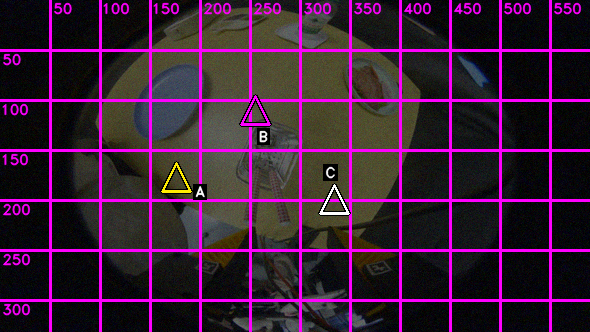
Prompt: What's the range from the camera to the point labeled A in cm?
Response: Approx. 26.6 cm

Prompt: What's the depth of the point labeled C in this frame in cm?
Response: Approx. 36.5 cm

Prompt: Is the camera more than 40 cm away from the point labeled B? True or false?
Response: False

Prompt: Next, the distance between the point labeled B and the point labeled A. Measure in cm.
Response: Approx. 25.3 cm

